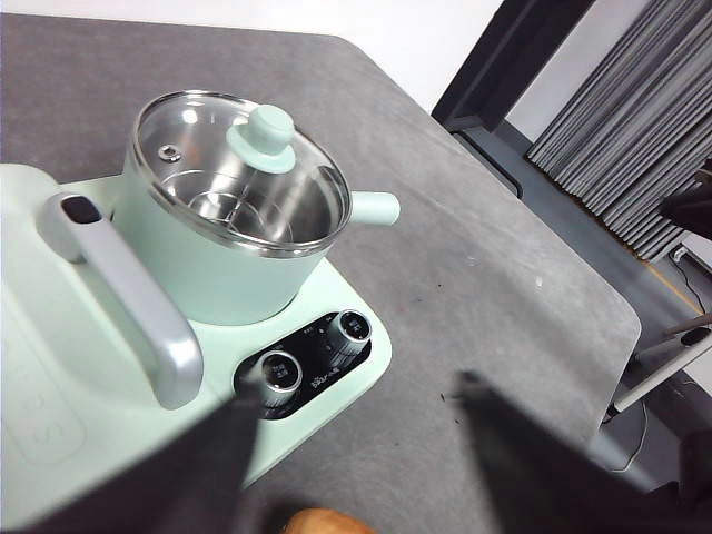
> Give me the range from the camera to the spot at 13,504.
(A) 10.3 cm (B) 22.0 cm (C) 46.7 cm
(B) 22.0 cm
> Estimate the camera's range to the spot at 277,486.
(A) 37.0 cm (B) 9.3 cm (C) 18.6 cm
(A) 37.0 cm
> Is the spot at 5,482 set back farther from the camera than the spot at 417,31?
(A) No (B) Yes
(A) No
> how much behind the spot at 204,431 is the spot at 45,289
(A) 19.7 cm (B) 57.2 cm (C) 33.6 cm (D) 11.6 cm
(A) 19.7 cm
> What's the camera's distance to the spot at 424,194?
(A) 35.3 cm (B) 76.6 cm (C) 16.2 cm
(B) 76.6 cm
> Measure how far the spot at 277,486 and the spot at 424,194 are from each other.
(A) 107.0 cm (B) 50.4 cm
(B) 50.4 cm
